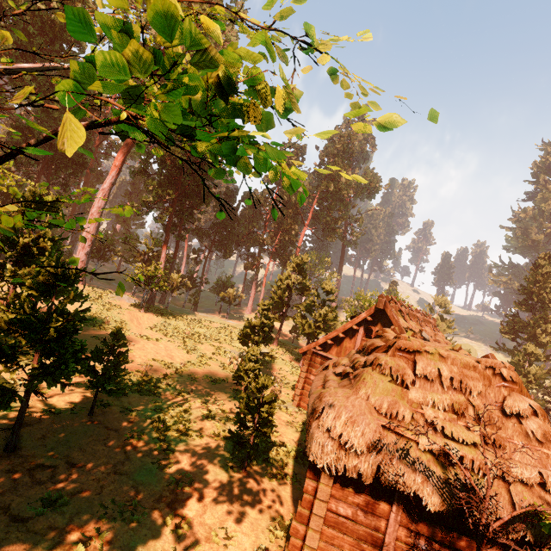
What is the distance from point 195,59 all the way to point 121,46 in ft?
5.47

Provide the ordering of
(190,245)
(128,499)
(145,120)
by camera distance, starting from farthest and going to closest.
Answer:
(190,245)
(128,499)
(145,120)

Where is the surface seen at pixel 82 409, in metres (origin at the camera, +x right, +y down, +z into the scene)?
(-8.18, 5.67, 11.66)

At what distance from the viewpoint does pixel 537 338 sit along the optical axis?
3956 centimetres

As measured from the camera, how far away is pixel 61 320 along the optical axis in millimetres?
8555

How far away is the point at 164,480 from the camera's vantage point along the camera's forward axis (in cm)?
926

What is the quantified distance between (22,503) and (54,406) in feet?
16.2

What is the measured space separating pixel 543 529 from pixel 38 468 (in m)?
12.7

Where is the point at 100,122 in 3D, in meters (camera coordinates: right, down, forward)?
(-2.45, -2.14, 3.85)

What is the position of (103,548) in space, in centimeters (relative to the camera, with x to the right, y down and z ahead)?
(-416, 662, 667)

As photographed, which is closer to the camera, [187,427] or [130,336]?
[187,427]

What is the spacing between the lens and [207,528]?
7.91 meters

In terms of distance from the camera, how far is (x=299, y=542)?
6.98 metres

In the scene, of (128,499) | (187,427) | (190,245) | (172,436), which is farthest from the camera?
(190,245)

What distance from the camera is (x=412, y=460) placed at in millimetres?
6258

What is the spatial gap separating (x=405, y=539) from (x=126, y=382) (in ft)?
46.3

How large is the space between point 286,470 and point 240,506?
9.72 feet

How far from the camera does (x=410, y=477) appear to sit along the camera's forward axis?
6043mm

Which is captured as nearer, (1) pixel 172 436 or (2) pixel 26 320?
(2) pixel 26 320

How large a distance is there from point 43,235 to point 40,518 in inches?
469

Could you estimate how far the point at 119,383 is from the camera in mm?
14672

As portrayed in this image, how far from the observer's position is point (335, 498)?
6.95 meters

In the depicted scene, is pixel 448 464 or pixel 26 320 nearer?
pixel 448 464
